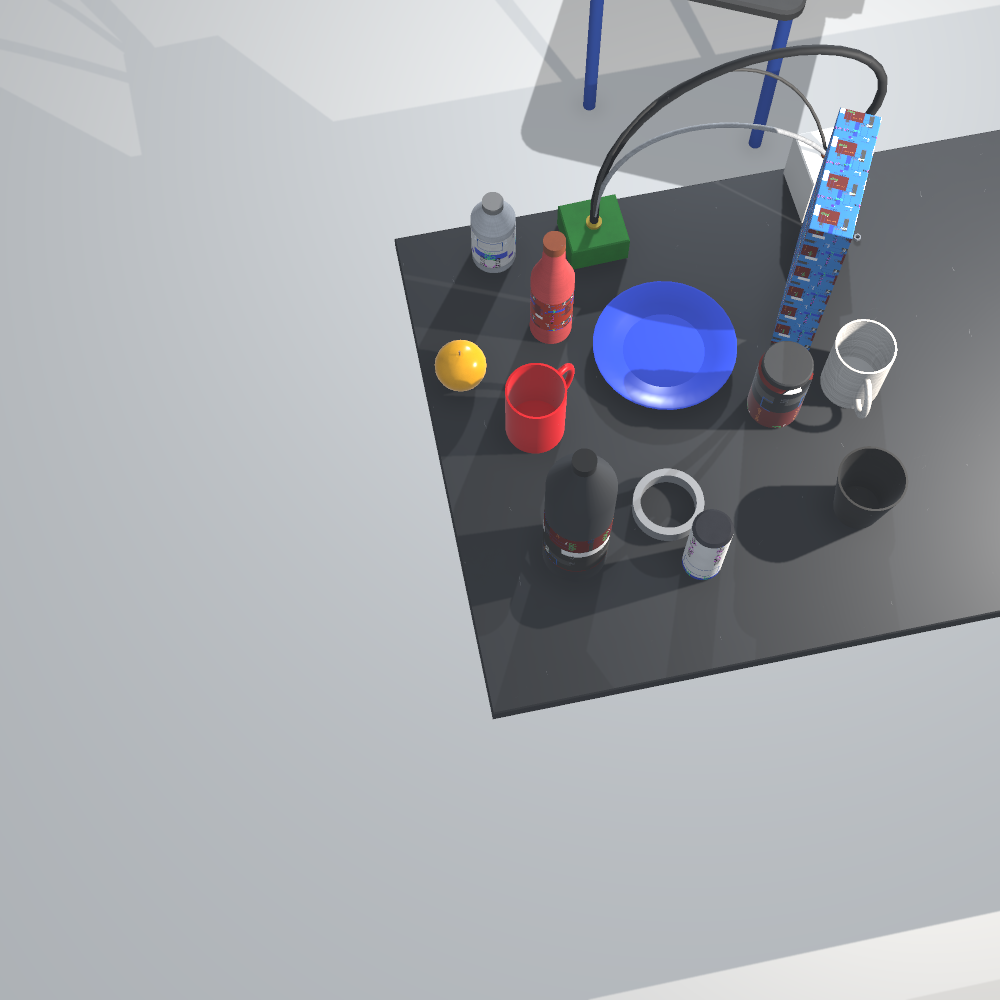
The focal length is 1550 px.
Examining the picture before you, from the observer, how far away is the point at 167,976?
9.183 ft

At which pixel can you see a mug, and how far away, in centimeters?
[861, 354], 217.9 centimeters

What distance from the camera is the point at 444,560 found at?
10.131 ft

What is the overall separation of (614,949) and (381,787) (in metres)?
0.522

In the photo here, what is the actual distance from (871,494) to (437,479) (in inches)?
47.90

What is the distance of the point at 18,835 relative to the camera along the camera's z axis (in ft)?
9.495

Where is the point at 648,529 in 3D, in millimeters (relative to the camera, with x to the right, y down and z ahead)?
(199, 40, 2081)

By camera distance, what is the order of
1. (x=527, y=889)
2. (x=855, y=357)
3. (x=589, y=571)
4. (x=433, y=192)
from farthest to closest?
(x=433, y=192) → (x=527, y=889) → (x=855, y=357) → (x=589, y=571)

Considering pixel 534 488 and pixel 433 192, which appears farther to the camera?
pixel 433 192

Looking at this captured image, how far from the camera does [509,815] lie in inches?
114.20

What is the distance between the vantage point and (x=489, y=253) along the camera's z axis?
2200mm

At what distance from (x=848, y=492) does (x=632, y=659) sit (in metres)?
0.382

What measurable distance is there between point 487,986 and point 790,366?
4.432ft

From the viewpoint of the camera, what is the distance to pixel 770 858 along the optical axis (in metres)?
2.868

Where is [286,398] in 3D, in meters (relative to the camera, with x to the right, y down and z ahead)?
(-0.444, -0.211, 3.222)

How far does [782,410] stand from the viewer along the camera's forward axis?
2096mm

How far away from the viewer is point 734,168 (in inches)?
134.66

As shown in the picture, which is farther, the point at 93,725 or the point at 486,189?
the point at 486,189

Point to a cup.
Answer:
(868, 486)
